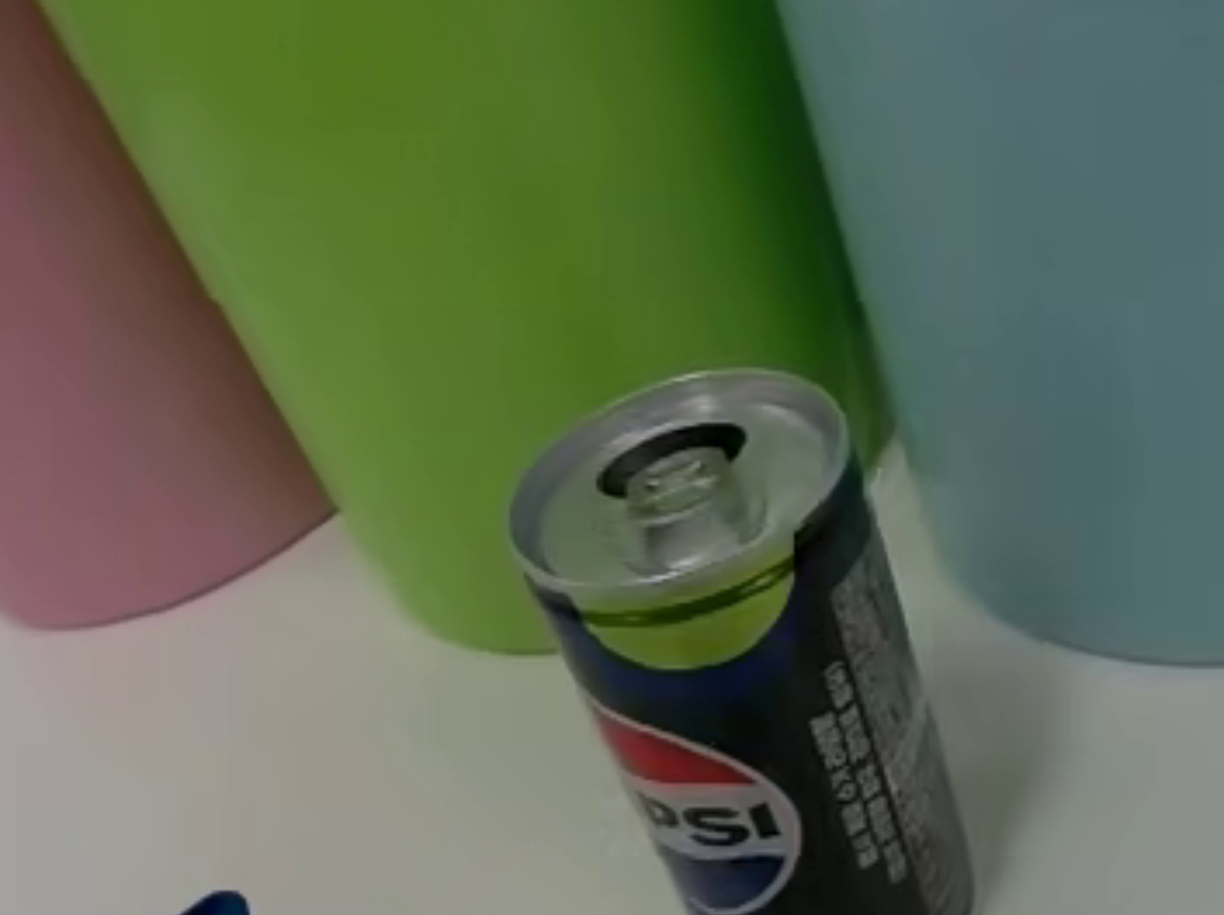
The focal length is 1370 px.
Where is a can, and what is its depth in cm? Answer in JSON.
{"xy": [729, 597], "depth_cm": 18.0}
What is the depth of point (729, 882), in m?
0.214
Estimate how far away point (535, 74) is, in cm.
26.8
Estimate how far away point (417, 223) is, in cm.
28.0
